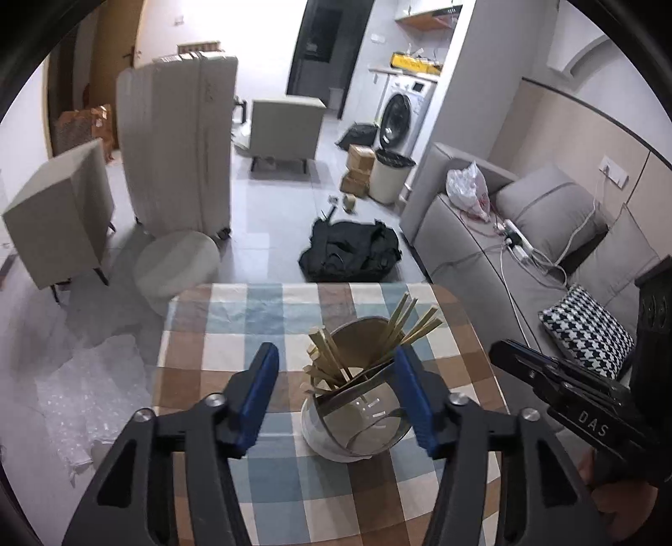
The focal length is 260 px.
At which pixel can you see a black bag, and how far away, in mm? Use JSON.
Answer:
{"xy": [349, 252], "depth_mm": 996}

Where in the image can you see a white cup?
[349, 433]

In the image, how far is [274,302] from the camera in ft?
1.42

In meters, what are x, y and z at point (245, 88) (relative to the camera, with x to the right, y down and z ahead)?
(-0.854, -1.885, 1.817)

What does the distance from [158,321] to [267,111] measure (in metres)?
1.21

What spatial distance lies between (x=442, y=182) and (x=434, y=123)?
634 millimetres

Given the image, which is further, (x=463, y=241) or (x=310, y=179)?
(x=310, y=179)

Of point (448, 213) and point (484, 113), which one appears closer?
point (448, 213)

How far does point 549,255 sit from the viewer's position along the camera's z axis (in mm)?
737

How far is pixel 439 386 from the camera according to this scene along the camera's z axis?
3.45 inches

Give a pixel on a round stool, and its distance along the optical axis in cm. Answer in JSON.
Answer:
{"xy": [177, 265], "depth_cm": 64.0}

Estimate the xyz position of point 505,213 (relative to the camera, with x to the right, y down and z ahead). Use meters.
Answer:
(0.733, -0.315, 0.913)

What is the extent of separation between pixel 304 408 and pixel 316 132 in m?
1.51

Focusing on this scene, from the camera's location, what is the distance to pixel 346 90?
2514mm

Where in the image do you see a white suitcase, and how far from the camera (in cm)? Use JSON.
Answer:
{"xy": [177, 143], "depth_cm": 55.4}

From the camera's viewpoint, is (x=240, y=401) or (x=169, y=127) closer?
(x=240, y=401)

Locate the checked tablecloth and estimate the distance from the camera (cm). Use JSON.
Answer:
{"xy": [235, 328], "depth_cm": 38.3}

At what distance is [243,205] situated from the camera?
3.964 feet

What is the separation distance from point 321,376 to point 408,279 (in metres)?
0.94

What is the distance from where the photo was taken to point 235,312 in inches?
15.81

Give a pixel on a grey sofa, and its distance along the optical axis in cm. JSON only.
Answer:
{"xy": [483, 261], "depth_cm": 72.5}

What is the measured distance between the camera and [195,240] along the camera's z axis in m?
0.72

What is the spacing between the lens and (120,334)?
0.61 m
